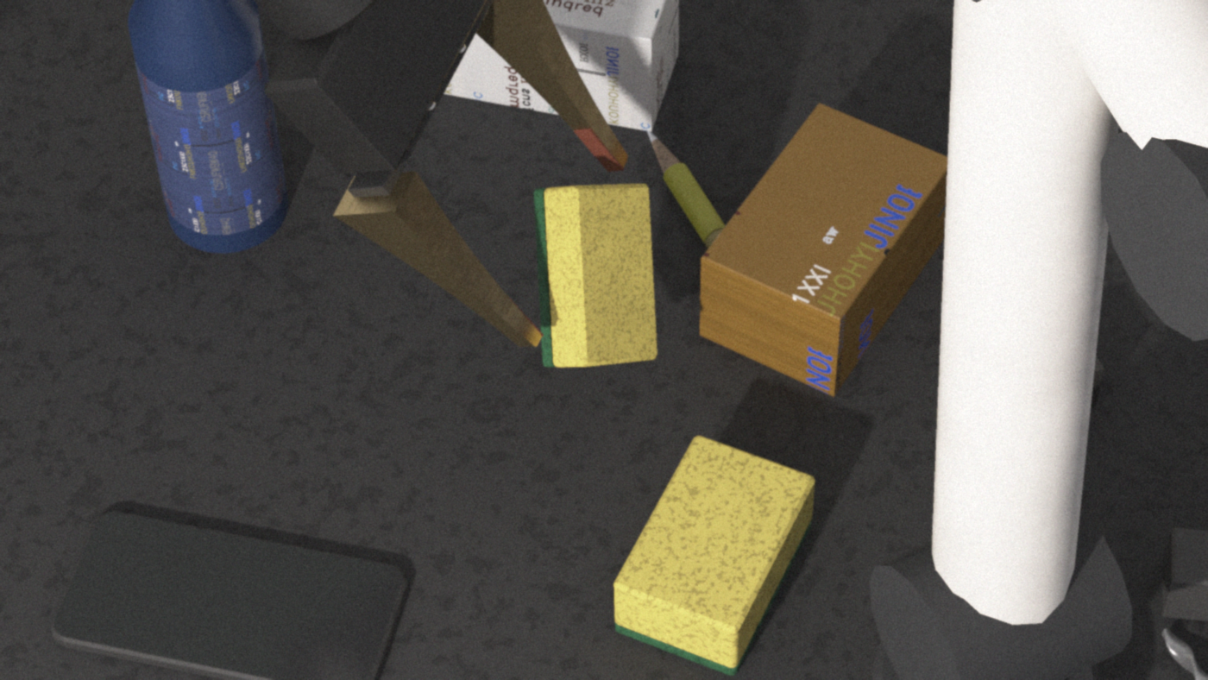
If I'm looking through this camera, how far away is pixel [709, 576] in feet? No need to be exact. 4
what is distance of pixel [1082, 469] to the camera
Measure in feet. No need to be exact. 4
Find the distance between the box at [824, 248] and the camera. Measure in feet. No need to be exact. 5
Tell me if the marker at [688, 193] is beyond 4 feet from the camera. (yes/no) Yes
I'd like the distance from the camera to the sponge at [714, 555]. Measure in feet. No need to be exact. 4
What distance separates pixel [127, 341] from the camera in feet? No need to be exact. 5
